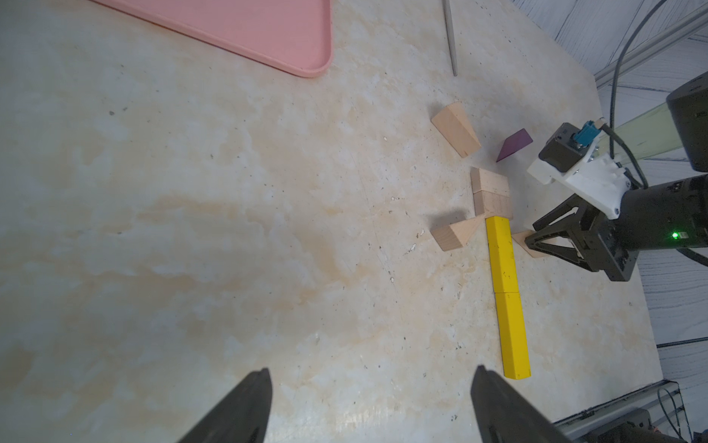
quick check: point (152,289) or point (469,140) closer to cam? Point (152,289).
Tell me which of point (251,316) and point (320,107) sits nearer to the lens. Point (251,316).
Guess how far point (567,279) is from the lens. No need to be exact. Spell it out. Three hundred eighty-eight millimetres.
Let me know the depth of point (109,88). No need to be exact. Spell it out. One hundred seventy-three millimetres.
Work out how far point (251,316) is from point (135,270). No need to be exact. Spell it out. Seventy-four millimetres.
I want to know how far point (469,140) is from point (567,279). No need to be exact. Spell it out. Two hundred seventy-seven millimetres.
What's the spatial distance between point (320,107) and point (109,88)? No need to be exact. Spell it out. One hundred forty-nine millimetres.
